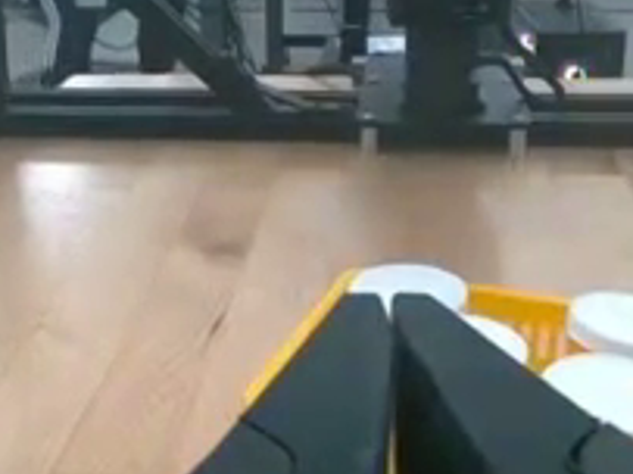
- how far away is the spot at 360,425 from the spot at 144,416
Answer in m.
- 0.369m
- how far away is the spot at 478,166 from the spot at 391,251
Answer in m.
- 0.157m
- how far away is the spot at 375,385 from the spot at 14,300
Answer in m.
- 0.476m
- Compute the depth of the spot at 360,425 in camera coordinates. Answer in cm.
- 7.7cm
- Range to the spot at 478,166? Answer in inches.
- 28.1in
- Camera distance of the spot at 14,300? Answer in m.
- 0.530m
